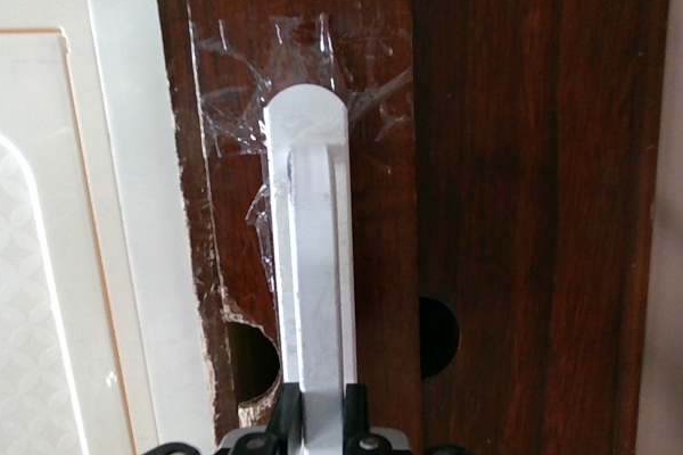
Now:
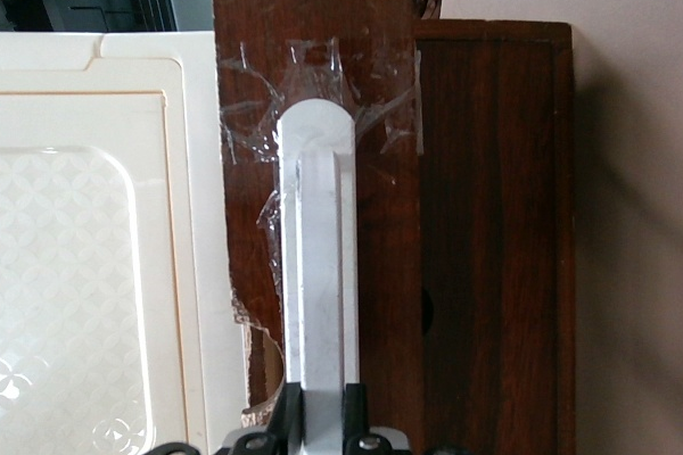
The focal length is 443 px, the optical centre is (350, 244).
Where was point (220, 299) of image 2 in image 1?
[170, 326]
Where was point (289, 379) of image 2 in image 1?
moved
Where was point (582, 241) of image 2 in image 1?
[663, 238]
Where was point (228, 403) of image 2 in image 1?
hidden
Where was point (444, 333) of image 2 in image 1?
[473, 363]
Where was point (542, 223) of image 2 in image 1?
[610, 214]
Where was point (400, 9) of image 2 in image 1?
moved
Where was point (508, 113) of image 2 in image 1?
[572, 56]
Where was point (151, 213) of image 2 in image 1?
[65, 211]
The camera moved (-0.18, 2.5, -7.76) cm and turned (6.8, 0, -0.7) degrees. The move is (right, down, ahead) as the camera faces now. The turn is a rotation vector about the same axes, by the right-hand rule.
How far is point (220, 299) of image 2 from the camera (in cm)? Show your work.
Match in image 1: (170, 326)
Lens distortion: small
Corrected for the turn = (170, 326) rotated by (-6.8, 0, 0.7) degrees = (163, 380)
Parallax in y = 380 - 299 = 81 px
Pixels from centre = 380 - 244 = 136 px
Depth = (focal length * move down - pixels from centre * move ahead) / parallax = (443 * 2.5 - 136 * (-7.76)) / 81 = (1107.5 - (-1055.36)) / 81 = 2162.86 / 81 = 26.7 cm
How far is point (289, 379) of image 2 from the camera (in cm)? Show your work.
Match in image 1: it moved, so can't triangulate
Depth ~ 17.0 cm
